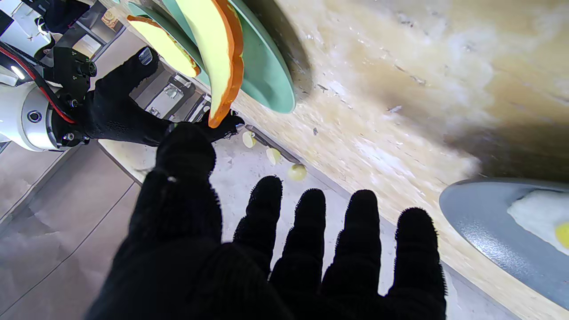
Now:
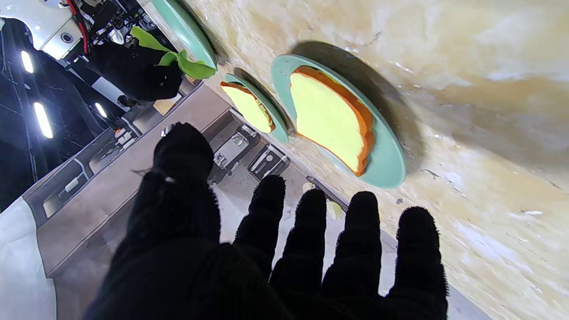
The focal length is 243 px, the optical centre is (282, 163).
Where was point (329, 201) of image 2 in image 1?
[269, 147]
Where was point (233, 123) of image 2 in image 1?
[164, 73]
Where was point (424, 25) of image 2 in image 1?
out of view
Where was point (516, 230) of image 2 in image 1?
[392, 134]
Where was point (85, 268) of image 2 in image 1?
[14, 242]
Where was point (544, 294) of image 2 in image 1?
[427, 196]
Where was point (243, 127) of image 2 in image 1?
[176, 77]
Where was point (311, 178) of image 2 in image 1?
[251, 126]
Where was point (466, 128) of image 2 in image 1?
[324, 17]
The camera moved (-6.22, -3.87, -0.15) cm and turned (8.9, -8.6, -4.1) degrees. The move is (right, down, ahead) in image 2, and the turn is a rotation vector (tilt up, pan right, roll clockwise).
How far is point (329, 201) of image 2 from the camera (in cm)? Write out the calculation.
In image 1: (269, 147)
Lens distortion: small
Corrected for the turn = (269, 147) rotated by (-8.9, 8.6, 4.1) degrees = (305, 185)
Shift in x = 305 - 329 = -24 px
Pixels from centre = 305 - 282 = 23 px
Depth = (focal length * move right - pixels from centre * move ahead) / shift = (243 * (-6.22) - 23 * (-0.15)) / (-24) = (-1511.46 - (-3.45)) / (-24) = -1508.01 / (-24) = 62.8 cm
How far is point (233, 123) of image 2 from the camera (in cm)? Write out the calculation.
In image 1: (164, 73)
Lens distortion: small
Corrected for the turn = (164, 73) rotated by (-8.9, 8.6, 4.1) degrees = (215, 112)
Shift in x = 215 - 233 = -18 px
Pixels from centre = 215 - 282 = -67 px
Depth = (focal length * move right - pixels from centre * move ahead) / shift = (243 * (-6.22) - (-67) * (-0.15)) / (-18) = (-1511.46 - 10.05) / (-18) = -1521.51 / (-18) = 84.5 cm
